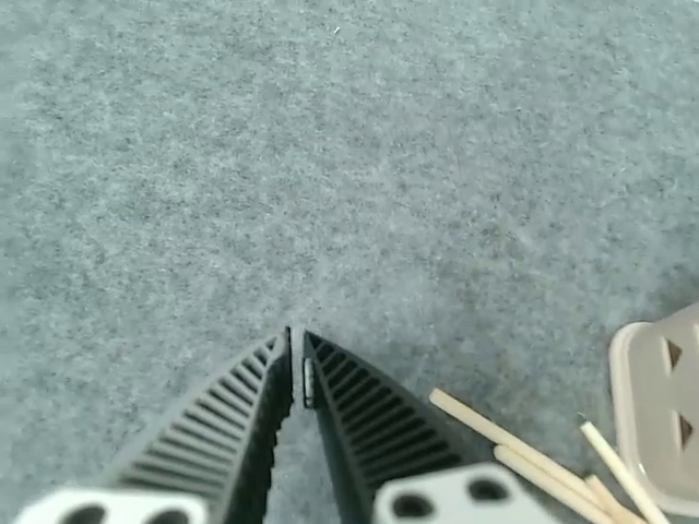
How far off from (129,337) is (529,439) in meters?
0.138

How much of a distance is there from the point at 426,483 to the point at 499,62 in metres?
0.185

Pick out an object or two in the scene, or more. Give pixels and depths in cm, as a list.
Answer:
- basket (655, 420): 16.6 cm
- grey counter (328, 165): 18.5 cm

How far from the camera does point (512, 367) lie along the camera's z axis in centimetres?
17.8

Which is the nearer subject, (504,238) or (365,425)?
(365,425)

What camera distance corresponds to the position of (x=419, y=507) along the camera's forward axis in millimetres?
74

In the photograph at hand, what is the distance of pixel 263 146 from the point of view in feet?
0.599

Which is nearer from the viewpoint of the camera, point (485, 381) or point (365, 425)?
point (365, 425)

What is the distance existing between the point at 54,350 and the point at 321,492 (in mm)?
94

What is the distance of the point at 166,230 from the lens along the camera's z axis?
6.66 inches

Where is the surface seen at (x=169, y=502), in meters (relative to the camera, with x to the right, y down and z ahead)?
(-0.025, 0.036, 0.073)

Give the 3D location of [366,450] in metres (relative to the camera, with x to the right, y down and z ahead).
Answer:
(0.004, 0.035, 0.089)

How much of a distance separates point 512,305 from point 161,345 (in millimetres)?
124

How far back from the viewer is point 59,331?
0.157 m

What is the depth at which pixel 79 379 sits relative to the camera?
0.155m

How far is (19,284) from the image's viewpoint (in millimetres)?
158

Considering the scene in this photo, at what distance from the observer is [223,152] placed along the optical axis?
0.589 ft

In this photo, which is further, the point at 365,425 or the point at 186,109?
the point at 186,109
